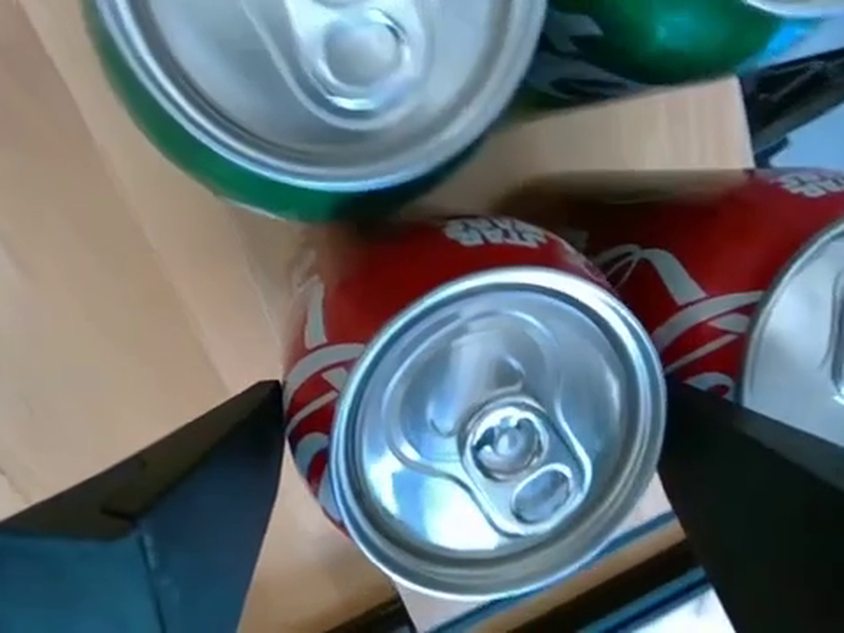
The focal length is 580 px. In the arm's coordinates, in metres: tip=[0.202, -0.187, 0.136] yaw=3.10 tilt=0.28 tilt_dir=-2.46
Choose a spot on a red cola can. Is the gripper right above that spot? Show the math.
Red cola can: at (489, 422)
Where the gripper would land: (466, 416)
Offset right in the image ≈ -0.003 m
Offset up in the image ≈ 0.007 m
Image right, in the arm's axes = (cos(yaw), sin(yaw)) = (cos(3.10), sin(3.10)) = (-0.999, 0.042)
Image up, in the arm's axes = (-sin(yaw), cos(yaw)) = (-0.042, -0.999)
Move = offset right × image right + offset up × image up = -0.003 × (-0.999, 0.042) + 0.007 × (-0.042, -0.999) = (0.003, -0.007) m
Goal = tip + move = (0.202, -0.187) + (0.003, -0.007) = (0.205, -0.194) m
Distance to move = √(0.003² + (-0.007)²) = 0.008 m
Lined up (within 0.02 m)? 0.008 < 0.02, so yes
